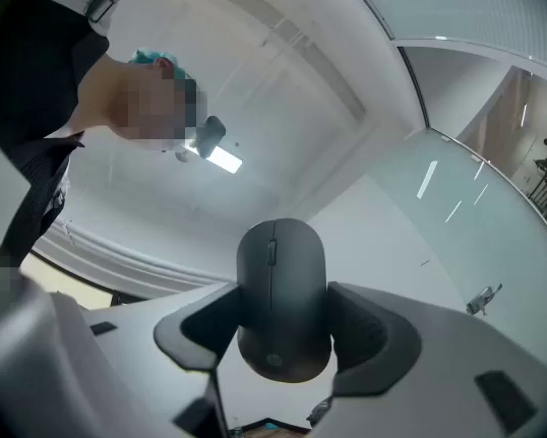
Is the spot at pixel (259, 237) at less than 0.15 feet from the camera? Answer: no
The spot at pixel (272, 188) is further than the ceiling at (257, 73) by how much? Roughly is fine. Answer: around 3 feet
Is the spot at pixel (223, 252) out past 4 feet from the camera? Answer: yes
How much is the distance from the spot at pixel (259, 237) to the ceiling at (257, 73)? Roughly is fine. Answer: around 7 feet
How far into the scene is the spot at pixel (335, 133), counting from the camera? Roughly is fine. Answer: around 6 feet
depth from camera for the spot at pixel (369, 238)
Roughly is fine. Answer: around 4 feet
